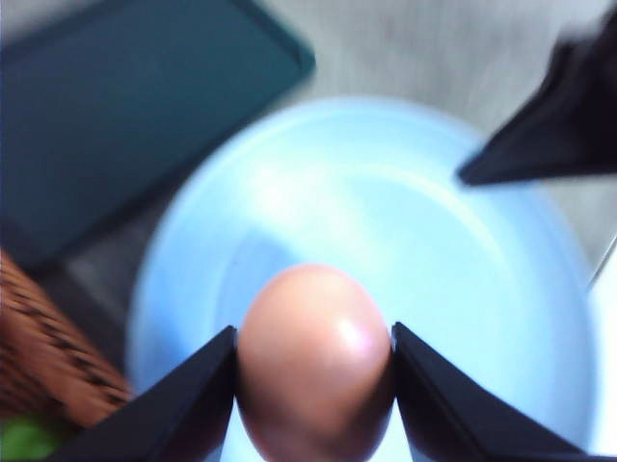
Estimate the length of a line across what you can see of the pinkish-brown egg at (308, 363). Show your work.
Actual size ≈ 3.7 cm
Opposite edges: (238, 363), (390, 363)
Size in pixels = 390 - 238 = 152 px
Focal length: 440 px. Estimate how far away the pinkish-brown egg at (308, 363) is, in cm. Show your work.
Depth = focal length * actual size / size in pixels = 440 * 3.7 / 152 = 10.7 cm
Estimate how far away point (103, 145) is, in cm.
29.4
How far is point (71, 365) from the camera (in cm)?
19.7
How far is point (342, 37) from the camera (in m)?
0.365
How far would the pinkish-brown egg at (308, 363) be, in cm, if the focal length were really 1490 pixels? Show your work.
Depth = focal length * actual size / size in pixels = 1490 * 3.7 / 152 = 36.3 cm
